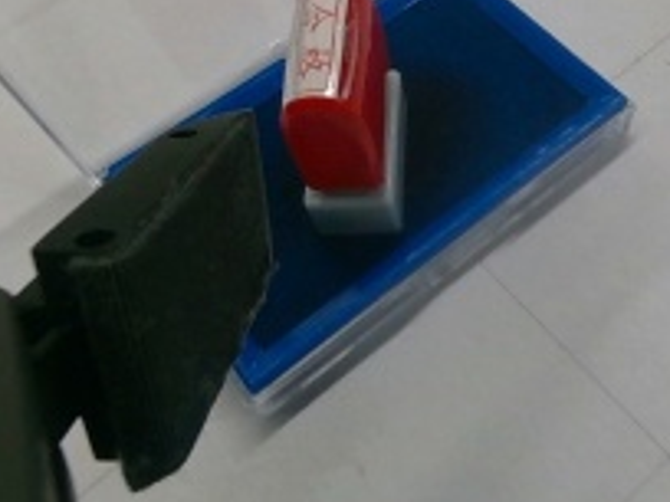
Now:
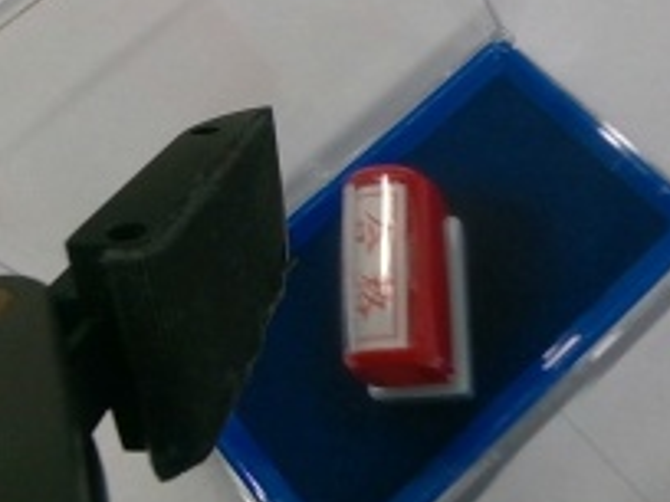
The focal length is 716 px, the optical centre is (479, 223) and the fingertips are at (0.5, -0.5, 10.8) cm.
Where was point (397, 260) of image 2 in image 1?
[336, 36]
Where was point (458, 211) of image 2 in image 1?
[400, 67]
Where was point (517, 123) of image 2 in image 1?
[461, 17]
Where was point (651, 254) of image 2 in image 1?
[569, 122]
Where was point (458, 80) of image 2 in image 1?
out of view
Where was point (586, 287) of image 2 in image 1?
[509, 144]
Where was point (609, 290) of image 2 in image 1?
[530, 149]
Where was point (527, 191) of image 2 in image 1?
[464, 69]
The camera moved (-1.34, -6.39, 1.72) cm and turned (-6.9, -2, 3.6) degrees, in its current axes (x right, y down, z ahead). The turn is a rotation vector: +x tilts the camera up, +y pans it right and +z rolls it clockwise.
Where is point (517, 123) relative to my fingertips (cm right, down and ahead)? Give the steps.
Match in image 1: (461, 17)
Lens distortion: small
With the camera's turn undone = (461, 17) rotated by (6.9, 2, -3.6) degrees = (470, -79)
Parallax in y = -79 - 123 = -202 px
Pixels from centre = -79 - 223 = -302 px
Depth = (focal length * move down - pixels from centre * move ahead) / parallax = (716 * (-6.39) - (-302) * 1.72) / (-202) = (-4575.24 - (-519.44)) / (-202) = -4055.8 / (-202) = 20.1 cm
Right of the camera = (x - centre x) * depth / focal length = (517 - 479) * 20.1 / 716 = 1.1 cm
Down from the camera = (y - centre y) * depth / focal length = (123 - 223) * 20.1 / 716 = -2.8 cm
From the fingertips = (right, down, depth) - fingertips = (1.1, -2.8, 20.1) - (0.5, -0.5, 10.8) = (0.6, -2.3, 9.3) cm
Between the fingers? no
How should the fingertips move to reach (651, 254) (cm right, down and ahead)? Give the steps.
Match in image 1: (569, 122)
Lens distortion: small
With the camera's turn undone = (569, 122) rotated by (6.9, 2, -3.6) degrees = (588, 25)
Parallax in y = 25 - 254 = -229 px
Pixels from centre = 25 - 223 = -198 px
Depth = (focal length * move down - pixels from centre * move ahead) / parallax = (716 * (-6.39) - (-198) * 1.72) / (-229) = (-4575.24 - (-340.56)) / (-229) = -4234.68 / (-229) = 18.5 cm
Right of the camera = (x - centre x) * depth / focal length = (651 - 479) * 18.5 / 716 = 4.4 cm
Down from the camera = (y - centre y) * depth / focal length = (254 - 223) * 18.5 / 716 = 0.8 cm
From the fingertips = (right, down, depth) - fingertips = (4.4, 0.8, 18.5) - (0.5, -0.5, 10.8) = (3.9, 1.3, 7.7) cm
Between the fingers? no
